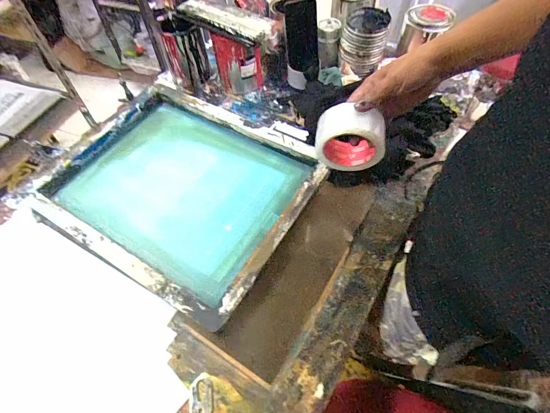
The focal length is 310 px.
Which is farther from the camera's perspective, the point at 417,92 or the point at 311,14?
the point at 311,14

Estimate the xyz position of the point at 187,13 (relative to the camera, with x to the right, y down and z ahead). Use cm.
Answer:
(-20.2, -44.5, 71.8)

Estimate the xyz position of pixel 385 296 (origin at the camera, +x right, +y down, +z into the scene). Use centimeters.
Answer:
(19.3, 15.8, 54.6)

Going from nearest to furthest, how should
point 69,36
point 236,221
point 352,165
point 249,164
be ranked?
1. point 352,165
2. point 236,221
3. point 249,164
4. point 69,36

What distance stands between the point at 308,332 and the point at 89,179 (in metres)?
0.536

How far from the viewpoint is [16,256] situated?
0.622m

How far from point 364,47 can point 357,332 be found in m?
0.628

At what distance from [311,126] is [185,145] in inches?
11.60

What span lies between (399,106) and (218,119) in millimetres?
429

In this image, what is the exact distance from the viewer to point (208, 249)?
0.574 metres

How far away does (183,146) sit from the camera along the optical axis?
2.344ft

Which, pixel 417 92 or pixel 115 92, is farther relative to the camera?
pixel 115 92

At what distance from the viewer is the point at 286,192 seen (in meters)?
0.642

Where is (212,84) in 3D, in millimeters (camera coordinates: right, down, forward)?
(-167, -326, 832)

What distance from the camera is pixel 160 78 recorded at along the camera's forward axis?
0.865 metres

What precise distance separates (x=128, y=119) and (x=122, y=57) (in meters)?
1.648

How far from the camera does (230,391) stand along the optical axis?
0.453 m

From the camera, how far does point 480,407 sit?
54.2 cm

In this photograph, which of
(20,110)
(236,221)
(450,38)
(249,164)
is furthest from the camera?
(20,110)

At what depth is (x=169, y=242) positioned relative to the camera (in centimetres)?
57.1

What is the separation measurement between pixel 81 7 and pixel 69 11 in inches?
4.17

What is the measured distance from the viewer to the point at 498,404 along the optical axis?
52.8 centimetres
